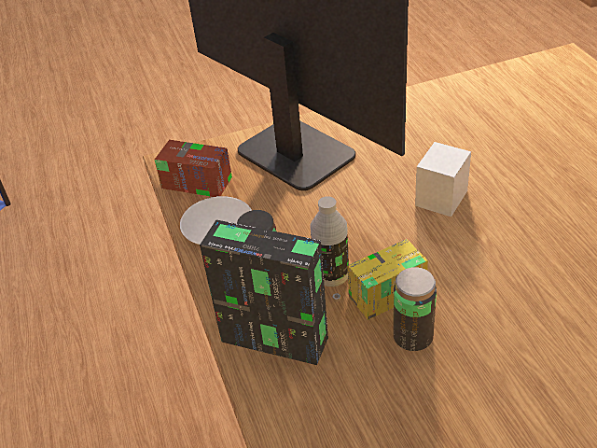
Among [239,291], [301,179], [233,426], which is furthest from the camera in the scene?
[233,426]

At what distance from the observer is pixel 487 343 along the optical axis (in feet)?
4.003

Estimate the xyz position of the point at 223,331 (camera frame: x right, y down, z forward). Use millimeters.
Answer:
(-122, 175, 1243)

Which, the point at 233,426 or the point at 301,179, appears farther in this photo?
the point at 233,426

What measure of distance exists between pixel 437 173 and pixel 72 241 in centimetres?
168.9

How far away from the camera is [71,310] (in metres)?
2.467

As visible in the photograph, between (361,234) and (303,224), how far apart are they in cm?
11.6

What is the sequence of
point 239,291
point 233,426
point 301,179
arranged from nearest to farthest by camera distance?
point 239,291, point 301,179, point 233,426

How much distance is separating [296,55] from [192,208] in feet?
1.165

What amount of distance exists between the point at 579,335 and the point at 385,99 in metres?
0.514

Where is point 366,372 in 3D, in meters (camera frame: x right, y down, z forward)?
(0.107, 0.235, 1.196)

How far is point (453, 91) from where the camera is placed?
176.7cm

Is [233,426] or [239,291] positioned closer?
[239,291]

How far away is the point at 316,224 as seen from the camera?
1.264 meters

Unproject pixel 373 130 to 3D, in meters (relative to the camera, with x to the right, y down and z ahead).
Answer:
(0.138, -0.172, 1.391)

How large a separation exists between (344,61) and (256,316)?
0.487 meters

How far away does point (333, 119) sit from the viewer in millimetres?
1465

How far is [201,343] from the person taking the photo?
7.618 ft

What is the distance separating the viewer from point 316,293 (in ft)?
3.722

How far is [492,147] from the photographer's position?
1.601 m

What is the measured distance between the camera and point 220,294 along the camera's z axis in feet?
3.864

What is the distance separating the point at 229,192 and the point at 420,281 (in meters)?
0.539
